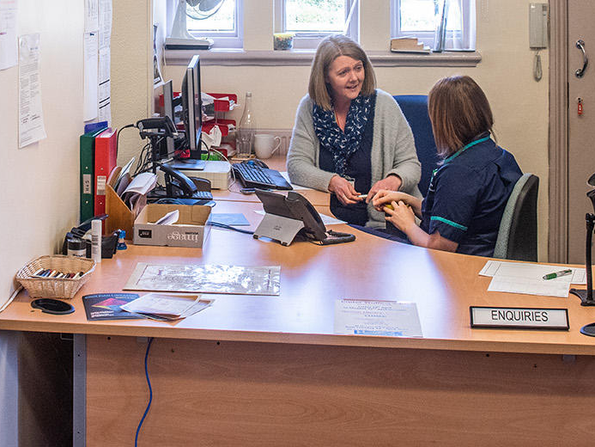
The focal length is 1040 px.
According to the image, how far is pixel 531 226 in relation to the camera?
9.55ft

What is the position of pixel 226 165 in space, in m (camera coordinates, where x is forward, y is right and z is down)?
(4.37, -0.30, -0.24)

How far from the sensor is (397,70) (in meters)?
5.21

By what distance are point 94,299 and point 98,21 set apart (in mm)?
1518

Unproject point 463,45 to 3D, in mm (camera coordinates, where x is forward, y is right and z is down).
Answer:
(5316, 820, -890)

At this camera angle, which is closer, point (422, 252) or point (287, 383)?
point (287, 383)

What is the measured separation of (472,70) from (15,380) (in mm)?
3496

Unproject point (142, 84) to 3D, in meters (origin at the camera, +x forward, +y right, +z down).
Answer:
(4.17, -0.63, -0.56)

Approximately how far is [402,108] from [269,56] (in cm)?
76

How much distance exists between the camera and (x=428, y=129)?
15.7 feet

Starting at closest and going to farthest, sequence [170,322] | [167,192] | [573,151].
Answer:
1. [170,322]
2. [167,192]
3. [573,151]

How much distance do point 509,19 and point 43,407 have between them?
3439 millimetres

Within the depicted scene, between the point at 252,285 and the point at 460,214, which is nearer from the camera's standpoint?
the point at 252,285

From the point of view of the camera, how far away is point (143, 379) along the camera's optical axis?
2145 mm

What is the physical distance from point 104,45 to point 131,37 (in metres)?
0.40

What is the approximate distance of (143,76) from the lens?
4154mm

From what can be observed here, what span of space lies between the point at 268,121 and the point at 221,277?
2873 millimetres

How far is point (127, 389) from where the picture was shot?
215 centimetres

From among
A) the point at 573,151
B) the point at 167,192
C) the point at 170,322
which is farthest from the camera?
the point at 573,151

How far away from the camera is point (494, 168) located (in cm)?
299

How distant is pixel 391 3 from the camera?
17.5 ft

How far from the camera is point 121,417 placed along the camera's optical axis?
216cm

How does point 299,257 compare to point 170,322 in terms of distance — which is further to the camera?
point 299,257
